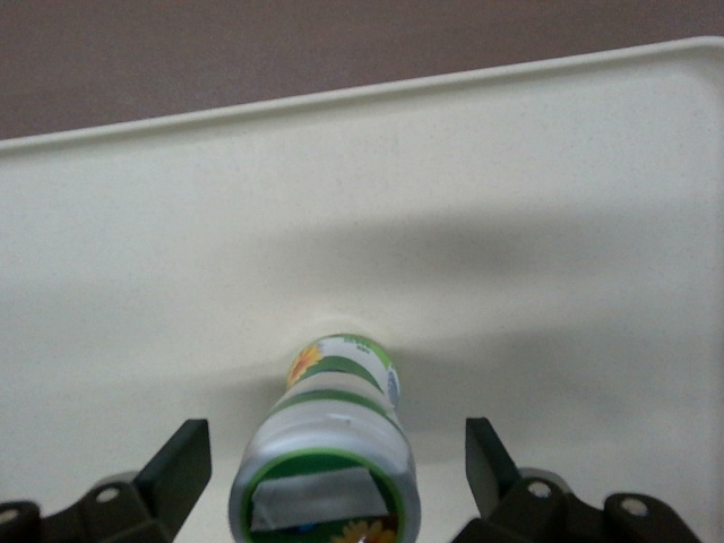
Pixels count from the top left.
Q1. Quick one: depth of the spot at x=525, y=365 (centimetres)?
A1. 19.9 centimetres

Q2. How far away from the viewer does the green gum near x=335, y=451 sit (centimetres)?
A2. 11.5 centimetres

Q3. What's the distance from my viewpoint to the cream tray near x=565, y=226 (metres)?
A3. 0.186 metres

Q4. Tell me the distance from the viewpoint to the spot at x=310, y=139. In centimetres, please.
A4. 18.1 centimetres

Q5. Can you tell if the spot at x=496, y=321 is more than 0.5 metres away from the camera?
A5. no

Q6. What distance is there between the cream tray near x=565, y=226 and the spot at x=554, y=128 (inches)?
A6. 1.6 inches

